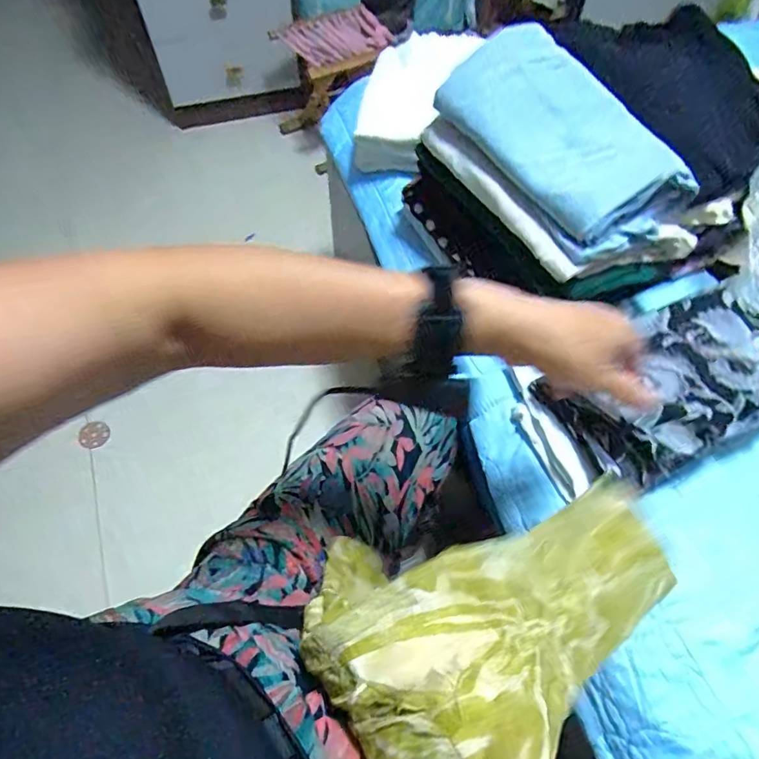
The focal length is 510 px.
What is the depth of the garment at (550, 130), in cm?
55.6
